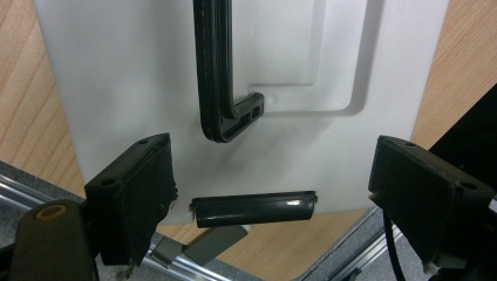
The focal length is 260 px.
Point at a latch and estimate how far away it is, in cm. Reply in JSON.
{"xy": [252, 208], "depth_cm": 13.8}
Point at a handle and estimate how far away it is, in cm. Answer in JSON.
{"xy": [217, 75], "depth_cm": 7.4}
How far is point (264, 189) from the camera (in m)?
0.139
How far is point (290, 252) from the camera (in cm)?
19.6
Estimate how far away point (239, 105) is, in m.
0.099
